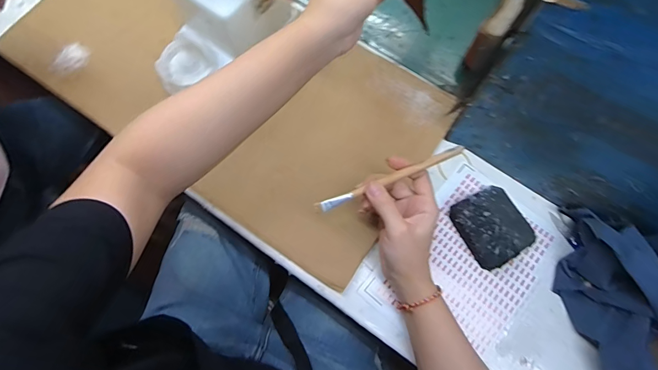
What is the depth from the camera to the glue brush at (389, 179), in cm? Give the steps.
Edges: (317, 209), (463, 149)
Real span parallel to the image plane ~ 16.3 cm
Span in pixels = sqrt((463 - 317)**2 + (209 - 149)**2) = 158 px
Focal length ~ 370 px
Depth = focal length * real span / span in pixels = 370 * 16.3 / 158 = 38.2 cm
